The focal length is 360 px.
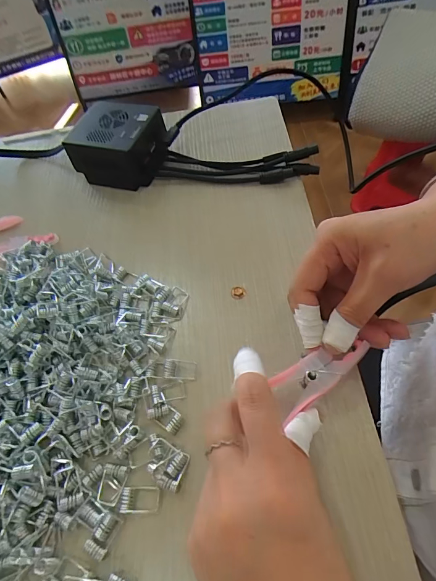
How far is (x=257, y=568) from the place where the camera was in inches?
5.76

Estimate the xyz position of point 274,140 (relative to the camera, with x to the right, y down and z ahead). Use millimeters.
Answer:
(64, -170, 403)

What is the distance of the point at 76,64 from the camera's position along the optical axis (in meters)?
1.662

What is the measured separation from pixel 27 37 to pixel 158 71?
34.92 inches

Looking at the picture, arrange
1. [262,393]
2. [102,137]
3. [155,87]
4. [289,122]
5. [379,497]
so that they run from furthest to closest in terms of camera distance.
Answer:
[155,87], [289,122], [102,137], [379,497], [262,393]

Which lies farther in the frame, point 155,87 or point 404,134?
point 155,87

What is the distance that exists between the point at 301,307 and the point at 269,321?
47mm

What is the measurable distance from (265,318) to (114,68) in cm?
181.9

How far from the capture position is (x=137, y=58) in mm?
1617

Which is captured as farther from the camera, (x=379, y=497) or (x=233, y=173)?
(x=233, y=173)

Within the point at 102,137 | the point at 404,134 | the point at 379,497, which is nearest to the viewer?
the point at 379,497

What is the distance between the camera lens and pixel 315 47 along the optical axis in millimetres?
1353

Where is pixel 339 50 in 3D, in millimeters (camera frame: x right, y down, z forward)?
(463, -914, 1349)

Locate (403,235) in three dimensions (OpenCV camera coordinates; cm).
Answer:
(10.9, -3.2, 20.7)

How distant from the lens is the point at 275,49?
1.349 metres

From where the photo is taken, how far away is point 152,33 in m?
1.564

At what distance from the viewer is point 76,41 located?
5.268 feet

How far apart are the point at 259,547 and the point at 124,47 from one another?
1.924 meters

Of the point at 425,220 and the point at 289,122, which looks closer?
the point at 425,220

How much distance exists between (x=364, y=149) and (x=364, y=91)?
378 millimetres

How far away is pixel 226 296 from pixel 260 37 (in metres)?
1.440

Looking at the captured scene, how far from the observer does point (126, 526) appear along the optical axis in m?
0.212

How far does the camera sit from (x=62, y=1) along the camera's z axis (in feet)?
5.106
